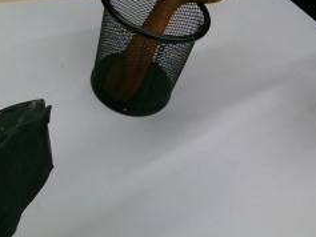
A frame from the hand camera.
Q1. Calculate the distance from the spot at (184, 107) to the spot at (228, 220).
[A] 2 in [B] 5 in
A1. B

Q2. How far off is the spot at (10, 14) from whoever took this picture?
[A] 18 in [B] 12 in
A2. B

Q3. Looking at this photo, what's the depth of the spot at (195, 33)?
[A] 2 in [B] 16 in [C] 5 in [D] 9 in
A3. D

Q4. Which one is more in the foreground, the spot at (278, 96) or the spot at (113, 117)?
[A] the spot at (278, 96) [B] the spot at (113, 117)
A4. B

Q5. which one is more distant the spot at (228, 220) or the spot at (27, 25)
[A] the spot at (27, 25) [B] the spot at (228, 220)
A5. A

Q6. Is the spot at (184, 107) less than 9 in from the camera?
[A] No [B] Yes
A6. A

Q7. Please give distance of the spot at (10, 14) from the spot at (195, 33).
[A] 5 in [B] 8 in
A7. B

